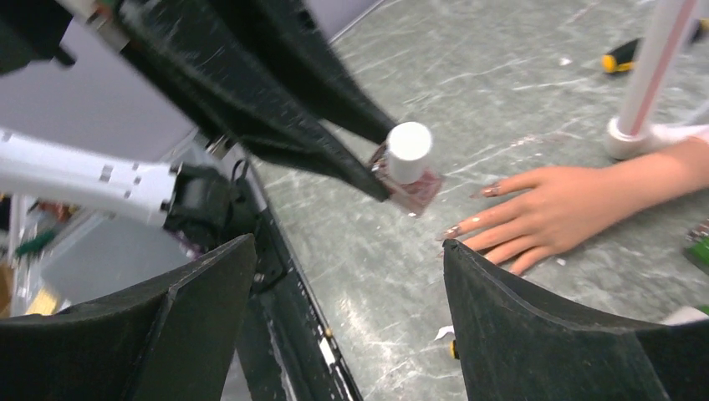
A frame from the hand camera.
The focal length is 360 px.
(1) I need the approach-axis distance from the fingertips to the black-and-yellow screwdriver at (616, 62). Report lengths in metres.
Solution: about 0.297 m
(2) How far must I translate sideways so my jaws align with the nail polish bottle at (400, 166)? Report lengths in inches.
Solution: right by 0.8 in
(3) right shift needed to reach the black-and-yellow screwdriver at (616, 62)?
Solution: yes
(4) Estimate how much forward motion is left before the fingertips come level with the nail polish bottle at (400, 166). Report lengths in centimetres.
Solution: about 2.0 cm
